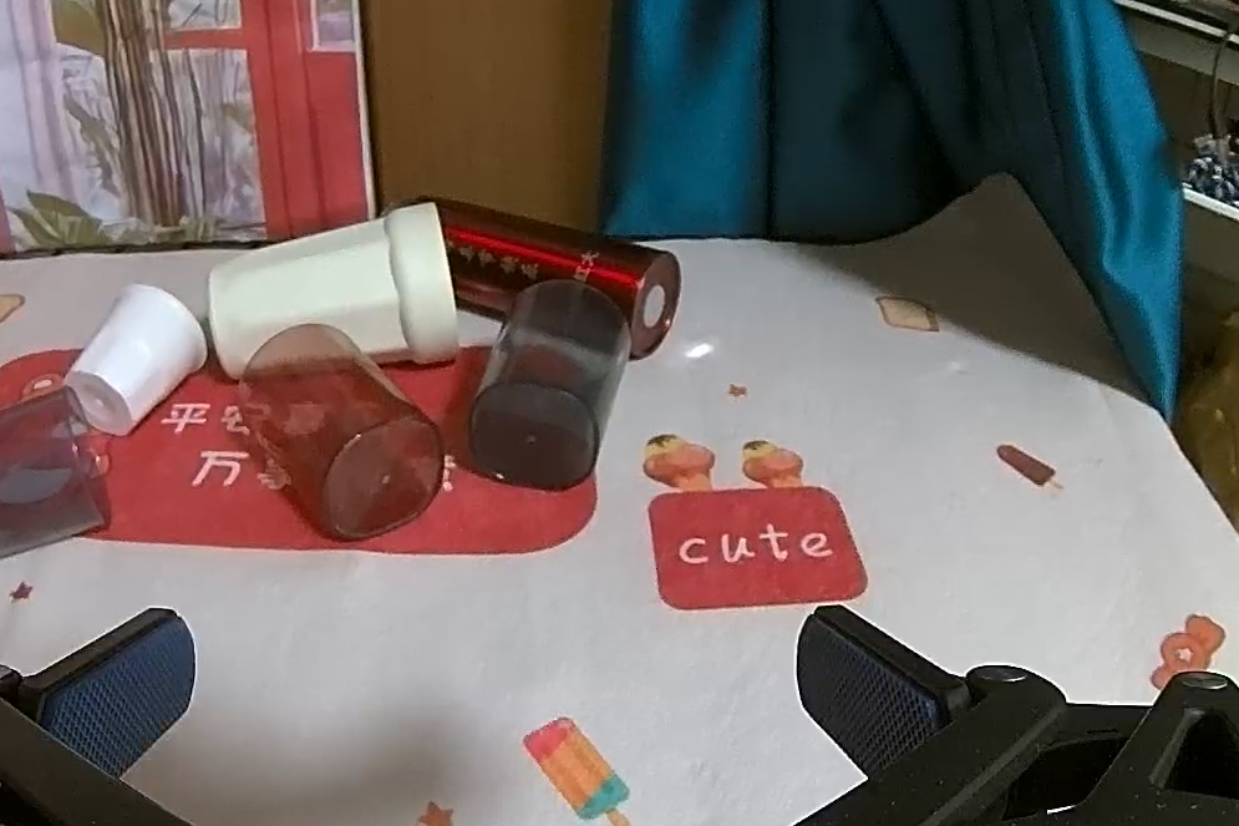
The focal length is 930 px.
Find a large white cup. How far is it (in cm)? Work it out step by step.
Location: (376, 280)
Edge pixels: (208, 321), (450, 278)
Apparent size = sqrt((450 - 208)**2 + (321 - 278)**2) = 246 px
Actual size ~ 13.4 cm
Depth = focal length * actual size / apparent size = 930 * 13.4 / 246 = 50.7 cm
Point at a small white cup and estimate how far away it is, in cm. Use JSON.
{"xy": [148, 341], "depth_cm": 47.7}
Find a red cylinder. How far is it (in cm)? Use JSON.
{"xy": [501, 252], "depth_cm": 54.4}
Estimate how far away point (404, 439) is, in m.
0.40
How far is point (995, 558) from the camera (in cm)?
38.1
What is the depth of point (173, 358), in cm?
49.0
